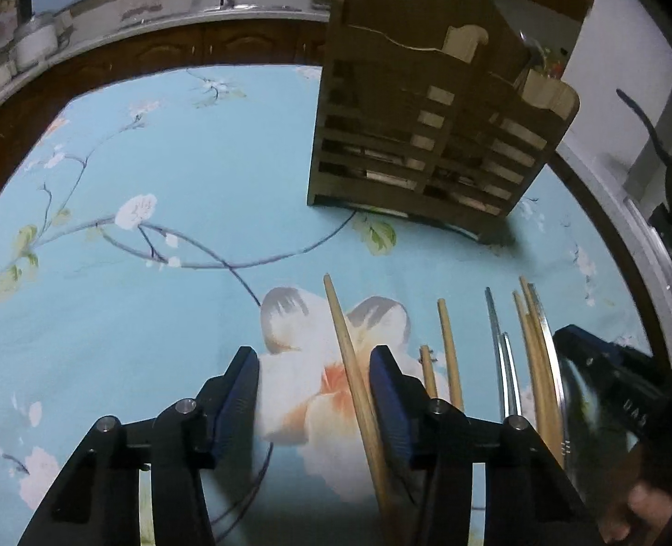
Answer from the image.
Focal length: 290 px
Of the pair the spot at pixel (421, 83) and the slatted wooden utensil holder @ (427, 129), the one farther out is the slatted wooden utensil holder @ (427, 129).
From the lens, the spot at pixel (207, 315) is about 12.8 cm away.
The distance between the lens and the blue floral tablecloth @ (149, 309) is 12.2 cm.
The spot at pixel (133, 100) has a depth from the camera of 24.6 cm.
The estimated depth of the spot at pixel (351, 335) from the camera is 13.9 cm.
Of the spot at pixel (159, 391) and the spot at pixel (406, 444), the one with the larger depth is the spot at pixel (159, 391).
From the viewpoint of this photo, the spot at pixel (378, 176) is 16.5 cm away.
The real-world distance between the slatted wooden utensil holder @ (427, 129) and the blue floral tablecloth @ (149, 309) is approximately 17.4 cm.
